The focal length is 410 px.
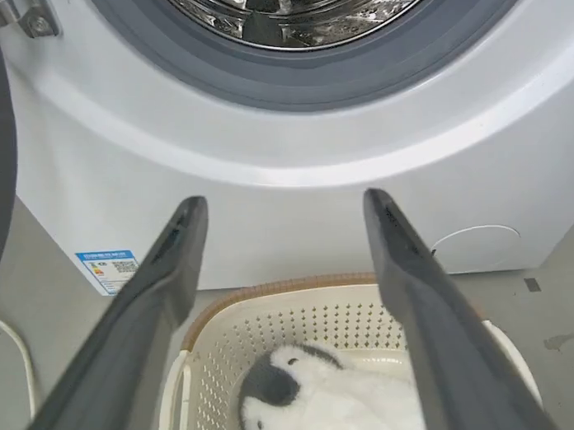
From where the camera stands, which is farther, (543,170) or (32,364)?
(32,364)

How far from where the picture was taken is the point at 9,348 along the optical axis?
0.57m

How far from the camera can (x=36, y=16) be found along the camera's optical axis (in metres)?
0.27

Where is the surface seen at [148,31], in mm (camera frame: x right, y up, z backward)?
(-106, 138, -291)

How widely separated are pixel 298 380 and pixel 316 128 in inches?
9.89

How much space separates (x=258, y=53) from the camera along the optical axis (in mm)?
380

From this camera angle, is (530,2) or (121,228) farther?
(121,228)

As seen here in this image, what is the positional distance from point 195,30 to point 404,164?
0.23m

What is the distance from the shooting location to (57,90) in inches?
12.50

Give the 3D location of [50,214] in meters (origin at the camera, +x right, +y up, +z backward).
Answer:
(-0.253, 0.000, -0.428)

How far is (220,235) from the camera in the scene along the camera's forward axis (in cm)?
46.4

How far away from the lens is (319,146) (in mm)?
386

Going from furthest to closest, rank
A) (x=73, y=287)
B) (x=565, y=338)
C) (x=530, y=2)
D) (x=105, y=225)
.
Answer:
(x=73, y=287) > (x=565, y=338) > (x=105, y=225) > (x=530, y=2)

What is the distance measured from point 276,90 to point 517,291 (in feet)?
1.50

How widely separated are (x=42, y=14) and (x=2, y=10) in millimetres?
32

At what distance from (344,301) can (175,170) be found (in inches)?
8.97

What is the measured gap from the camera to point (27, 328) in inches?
23.20

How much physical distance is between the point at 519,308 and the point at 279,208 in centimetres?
37.2

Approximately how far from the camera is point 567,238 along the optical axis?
61.6 centimetres

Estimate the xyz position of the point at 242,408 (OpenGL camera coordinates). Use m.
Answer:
(-0.047, -0.198, -0.435)

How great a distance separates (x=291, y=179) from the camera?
40.3 cm

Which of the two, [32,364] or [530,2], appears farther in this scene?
[32,364]

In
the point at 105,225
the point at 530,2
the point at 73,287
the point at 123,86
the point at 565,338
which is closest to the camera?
the point at 530,2
